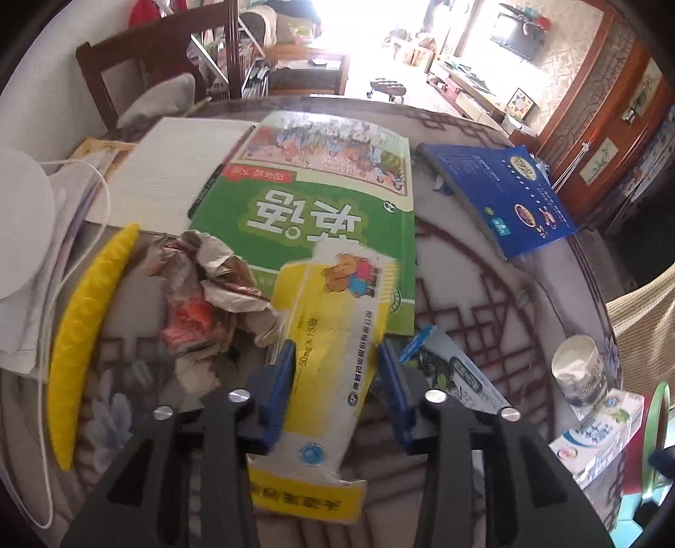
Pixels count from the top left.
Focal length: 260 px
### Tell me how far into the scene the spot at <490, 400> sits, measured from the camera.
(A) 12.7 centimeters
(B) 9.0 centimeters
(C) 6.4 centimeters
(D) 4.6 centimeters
(A) 12.7 centimeters

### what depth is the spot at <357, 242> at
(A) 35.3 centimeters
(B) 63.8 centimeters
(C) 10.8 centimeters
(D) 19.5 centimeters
(D) 19.5 centimeters

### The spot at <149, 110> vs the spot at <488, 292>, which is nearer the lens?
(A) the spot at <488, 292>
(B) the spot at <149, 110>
(A) the spot at <488, 292>

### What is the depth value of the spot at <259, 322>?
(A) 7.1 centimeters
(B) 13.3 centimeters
(B) 13.3 centimeters

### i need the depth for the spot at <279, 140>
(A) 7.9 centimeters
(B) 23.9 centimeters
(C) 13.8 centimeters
(B) 23.9 centimeters

